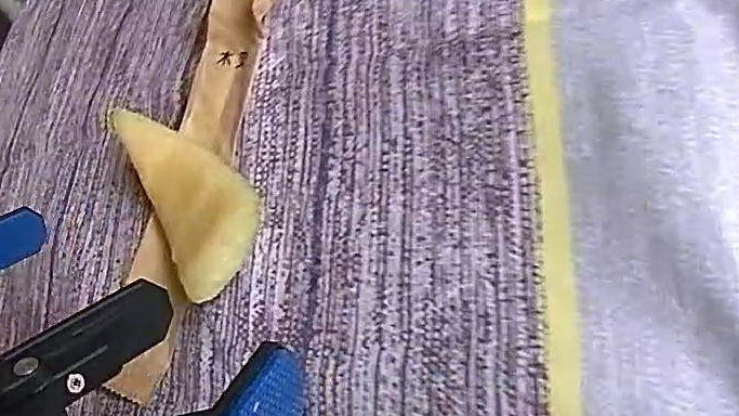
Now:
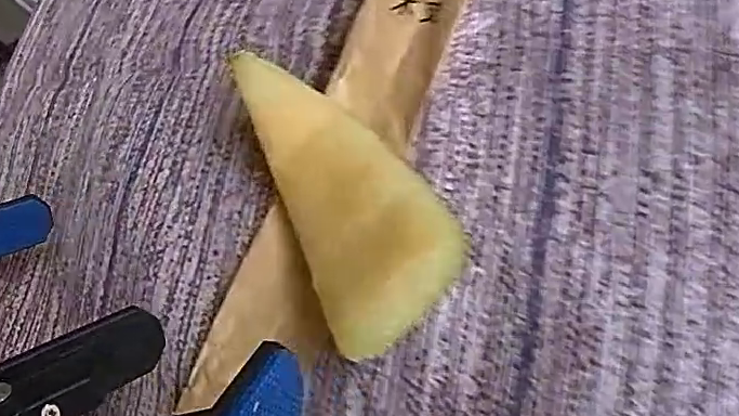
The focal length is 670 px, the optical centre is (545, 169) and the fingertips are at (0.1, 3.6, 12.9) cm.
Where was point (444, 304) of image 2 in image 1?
[257, 257]
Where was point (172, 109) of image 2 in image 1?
[84, 168]
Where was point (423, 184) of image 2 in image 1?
[240, 178]
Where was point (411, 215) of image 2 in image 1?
[227, 195]
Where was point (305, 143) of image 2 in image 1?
[162, 165]
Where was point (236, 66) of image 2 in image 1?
[115, 121]
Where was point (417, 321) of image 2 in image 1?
[238, 270]
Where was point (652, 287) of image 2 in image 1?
[393, 219]
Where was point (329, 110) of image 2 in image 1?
[178, 140]
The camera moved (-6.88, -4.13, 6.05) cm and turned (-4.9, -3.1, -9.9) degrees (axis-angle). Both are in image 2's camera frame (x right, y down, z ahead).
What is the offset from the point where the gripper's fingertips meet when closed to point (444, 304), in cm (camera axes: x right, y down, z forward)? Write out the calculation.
Match in image 1: (257, 257)
Lens distortion: large, but it has little effect on this depth
With the camera's turn undone = (257, 257) rotated by (4.9, 3.1, 9.9) degrees = (294, 152)
Shift in y = 152 - 304 = -152 px
Pixels from centre = 152 - 169 = -17 px
Depth = (focal length * move down - pixels from centre * move ahead) / shift = (670 * (-4.13) - (-17) * 6.05) / (-152) = (-2767.1 - (-102.85)) / (-152) = -2664.25 / (-152) = 17.5 cm
Right of the camera = (x - centre x) * depth / focal length = (444 - 545) * 17.5 / 670 = -2.6 cm
Down from the camera = (y - centre y) * depth / focal length = (304 - 169) * 17.5 / 670 = 3.5 cm
From the fingertips = (right, down, depth) - fingertips = (-2.6, 3.5, 17.5) - (0.1, 3.6, 12.9) = (-2.7, -0.1, 4.6) cm
If I closed now, would that point be between the fingertips? no
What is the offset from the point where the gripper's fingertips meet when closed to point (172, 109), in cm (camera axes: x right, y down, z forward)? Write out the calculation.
Match in image 1: (84, 168)
Lens distortion: too large to triangulate
Estimated depth: about 23.3 cm
Right of the camera: about -14.7 cm
Down from the camera: about -2.3 cm
From the fingertips = (right, down, depth) - fingertips = (-14.7, -2.3, 23.3) - (0.1, 3.6, 12.9) = (-14.8, -5.9, 10.4) cm
If I closed now, would that point be between the fingertips? no
